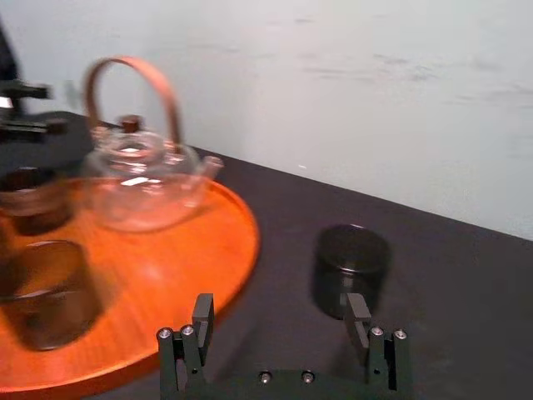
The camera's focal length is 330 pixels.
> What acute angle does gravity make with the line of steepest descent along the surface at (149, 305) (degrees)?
89
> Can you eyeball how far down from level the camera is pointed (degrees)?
30
